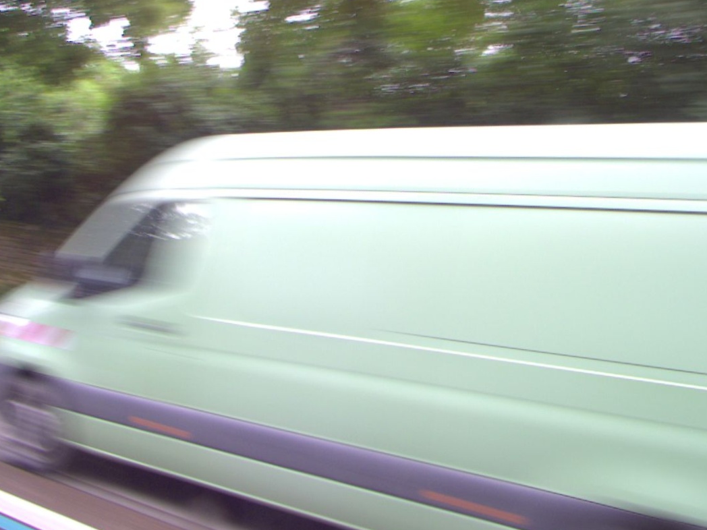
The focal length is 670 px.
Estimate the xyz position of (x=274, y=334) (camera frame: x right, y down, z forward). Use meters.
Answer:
(-0.48, 0.40, 3.95)

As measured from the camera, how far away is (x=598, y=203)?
334 cm

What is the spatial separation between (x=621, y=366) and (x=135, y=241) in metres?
3.22

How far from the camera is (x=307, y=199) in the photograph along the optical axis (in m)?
4.08

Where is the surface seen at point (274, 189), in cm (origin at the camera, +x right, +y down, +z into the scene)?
(-50, -45, 421)

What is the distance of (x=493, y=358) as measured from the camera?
339cm

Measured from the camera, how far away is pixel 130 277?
4777 mm

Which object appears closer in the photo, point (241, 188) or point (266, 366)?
point (266, 366)

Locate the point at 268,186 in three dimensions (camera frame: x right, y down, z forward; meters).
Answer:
(-0.54, -0.47, 4.23)

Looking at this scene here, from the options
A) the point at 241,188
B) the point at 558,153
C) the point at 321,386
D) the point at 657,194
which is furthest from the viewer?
the point at 241,188

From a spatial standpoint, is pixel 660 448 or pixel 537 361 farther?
pixel 537 361

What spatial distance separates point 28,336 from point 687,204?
14.4 ft

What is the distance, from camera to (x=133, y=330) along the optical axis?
14.7 feet

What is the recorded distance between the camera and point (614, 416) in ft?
10.1

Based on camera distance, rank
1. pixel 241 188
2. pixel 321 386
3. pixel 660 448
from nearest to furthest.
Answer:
pixel 660 448 < pixel 321 386 < pixel 241 188

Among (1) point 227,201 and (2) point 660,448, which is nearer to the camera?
(2) point 660,448

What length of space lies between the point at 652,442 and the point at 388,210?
1.79 m

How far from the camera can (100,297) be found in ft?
15.9

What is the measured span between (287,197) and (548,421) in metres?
1.99

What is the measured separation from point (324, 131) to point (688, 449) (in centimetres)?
260

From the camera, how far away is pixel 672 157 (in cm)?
329

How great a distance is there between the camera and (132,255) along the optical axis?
15.1 feet

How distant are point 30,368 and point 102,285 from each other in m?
1.06
